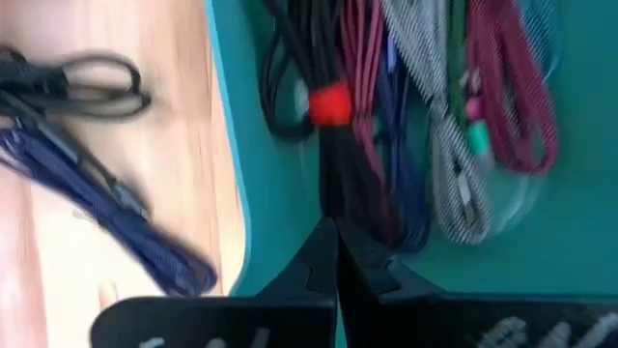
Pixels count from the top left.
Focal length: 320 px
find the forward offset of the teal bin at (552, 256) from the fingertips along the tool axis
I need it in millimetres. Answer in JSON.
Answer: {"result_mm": 45}
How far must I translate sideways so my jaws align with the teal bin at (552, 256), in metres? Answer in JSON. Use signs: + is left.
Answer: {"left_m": -0.120}
